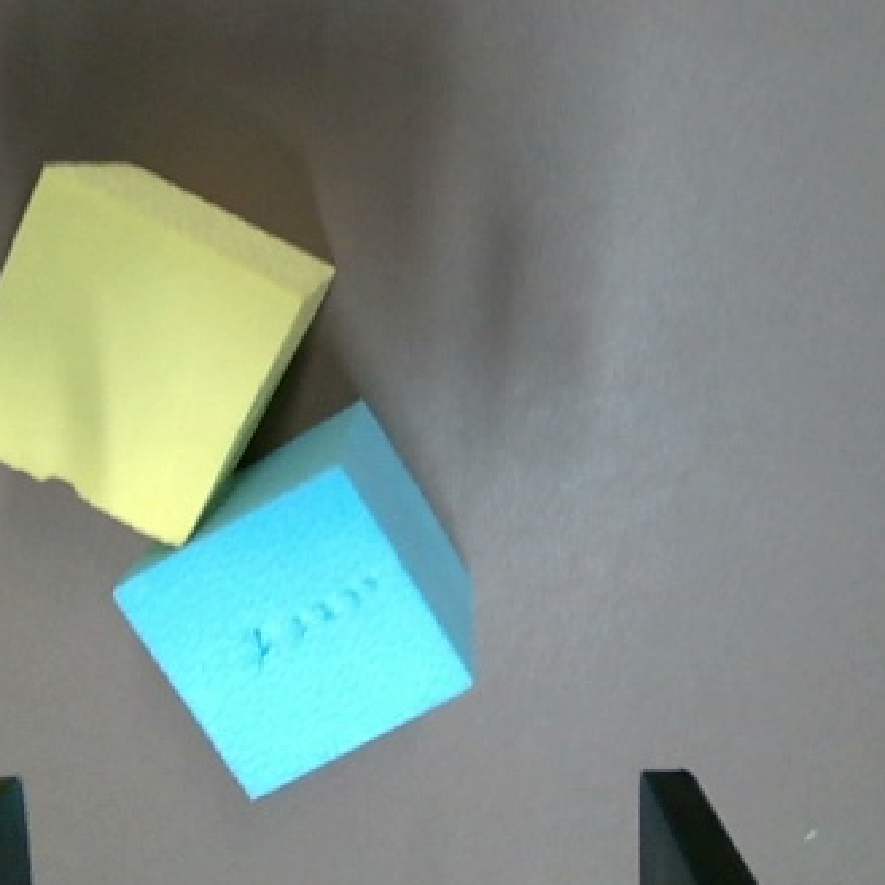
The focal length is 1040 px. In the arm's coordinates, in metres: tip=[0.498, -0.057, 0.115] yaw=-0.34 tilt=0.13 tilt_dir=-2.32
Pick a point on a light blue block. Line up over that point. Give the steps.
Light blue block: at (305, 622)
Going straight down, the gripper lands at: (366, 620)
Gap right in the image ≈ -0.013 m
Gap up in the image ≈ 0.000 m
Image right, in the arm's axes = (cos(yaw), sin(yaw)) = (cos(-0.34), sin(-0.34)) = (0.943, -0.333)
Image up, in the arm's axes = (-sin(yaw), cos(yaw)) = (0.333, 0.943)
Move = gap right × image right + gap up × image up = -0.013 × (0.943, -0.333) + 0.000 × (0.333, 0.943) = (-0.012, 0.004) m
New position = tip + move = (0.498, -0.057) + (-0.012, 0.004) = (0.486, -0.053) m
Length of the move = √((-0.012)² + 0.004²) = 0.013 m
Already lined up (within 0.02 m)? 0.013 < 0.02, so yes
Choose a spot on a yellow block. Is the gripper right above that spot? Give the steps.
Yellow block: at (143, 324)
Going straight down, the gripper lands at: (366, 620)
Gap right in the image ≈ -0.044 m
Gap up in the image ≈ 0.065 m
Image right, in the arm's axes = (cos(yaw), sin(yaw)) = (cos(-0.34), sin(-0.34)) = (0.943, -0.333)
Image up, in the arm's axes = (-sin(yaw), cos(yaw)) = (0.333, 0.943)
Move = gap right × image right + gap up × image up = -0.044 × (0.943, -0.333) + 0.065 × (0.333, 0.943) = (-0.020, 0.076) m
New position = tip + move = (0.498, -0.057) + (-0.020, 0.076) = (0.478, 0.019) m
Length of the move = √((-0.020)² + 0.076²) = 0.079 m
Lined up (within 0.02 m)? 0.079 ≥ 0.02, so no
